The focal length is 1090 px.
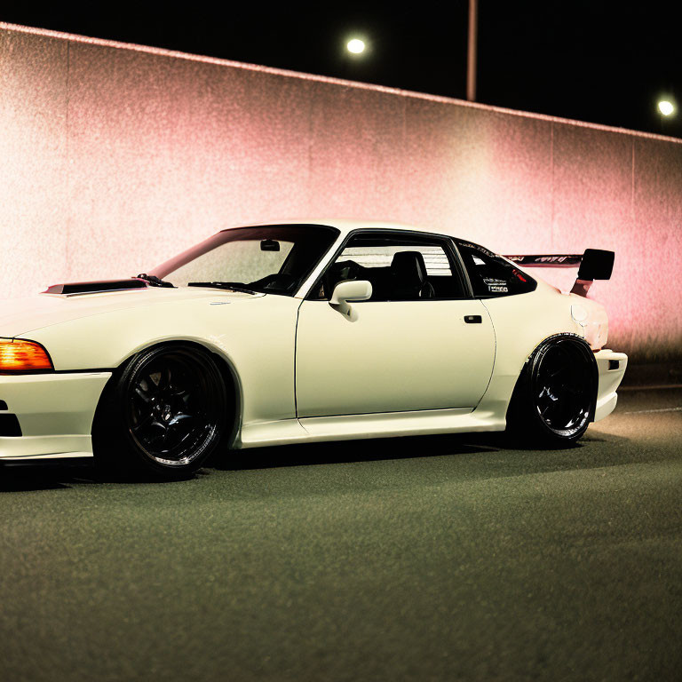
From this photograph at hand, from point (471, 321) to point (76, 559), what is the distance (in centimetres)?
338

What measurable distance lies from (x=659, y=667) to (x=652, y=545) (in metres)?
1.52

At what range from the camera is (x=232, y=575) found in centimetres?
400

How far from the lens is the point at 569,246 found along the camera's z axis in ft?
45.4

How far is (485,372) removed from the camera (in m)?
6.87

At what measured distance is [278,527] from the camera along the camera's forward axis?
4.81 metres

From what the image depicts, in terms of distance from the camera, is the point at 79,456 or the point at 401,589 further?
the point at 79,456

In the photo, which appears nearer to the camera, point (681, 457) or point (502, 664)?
point (502, 664)

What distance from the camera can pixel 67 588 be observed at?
3787mm

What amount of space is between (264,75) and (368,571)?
26.4 feet

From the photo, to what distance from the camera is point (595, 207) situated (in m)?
14.0

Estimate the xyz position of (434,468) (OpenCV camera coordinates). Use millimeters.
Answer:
(559, 760, 6473)

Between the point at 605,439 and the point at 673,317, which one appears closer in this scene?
the point at 605,439

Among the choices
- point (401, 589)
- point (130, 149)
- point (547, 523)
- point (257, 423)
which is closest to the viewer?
point (401, 589)

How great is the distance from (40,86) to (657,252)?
8.62 metres

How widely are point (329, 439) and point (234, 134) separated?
18.4 ft

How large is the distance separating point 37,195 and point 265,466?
15.2 ft

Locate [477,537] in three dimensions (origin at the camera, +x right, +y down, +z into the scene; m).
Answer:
(0.59, 0.85, 4.71)

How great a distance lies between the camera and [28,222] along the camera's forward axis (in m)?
9.78

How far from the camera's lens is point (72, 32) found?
10.3 m

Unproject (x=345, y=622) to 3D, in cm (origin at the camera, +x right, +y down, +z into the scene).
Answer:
(2, 91, 351)

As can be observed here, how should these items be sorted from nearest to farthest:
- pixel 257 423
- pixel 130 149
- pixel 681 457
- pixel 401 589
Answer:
pixel 401 589, pixel 257 423, pixel 681 457, pixel 130 149

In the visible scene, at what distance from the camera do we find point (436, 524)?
16.2 feet
